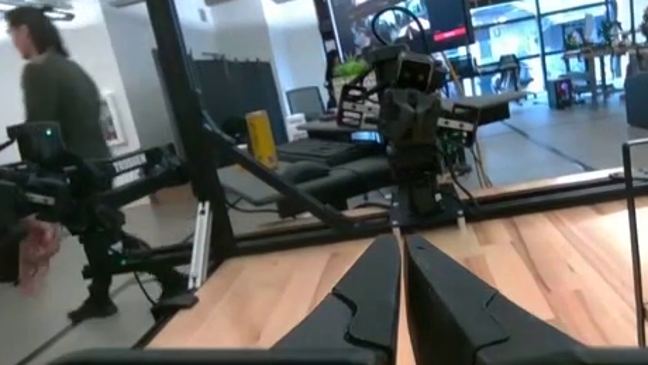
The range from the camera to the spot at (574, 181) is 76 cm.
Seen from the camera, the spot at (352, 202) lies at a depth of 101 cm.
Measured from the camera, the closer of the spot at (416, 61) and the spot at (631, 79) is the spot at (416, 61).
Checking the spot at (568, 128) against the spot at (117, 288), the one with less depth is the spot at (117, 288).
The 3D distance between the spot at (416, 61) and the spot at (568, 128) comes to 399 cm.
